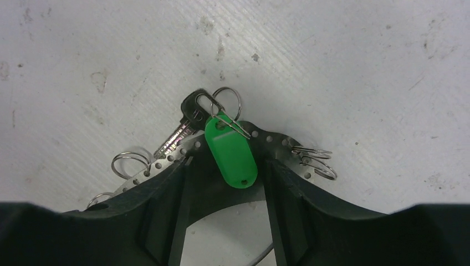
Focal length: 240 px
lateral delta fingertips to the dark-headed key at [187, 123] That's 1.0 in left.
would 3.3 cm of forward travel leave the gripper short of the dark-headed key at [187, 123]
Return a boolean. false
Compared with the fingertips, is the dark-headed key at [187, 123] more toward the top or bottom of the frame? The dark-headed key at [187, 123] is nearer the top of the frame than the fingertips.
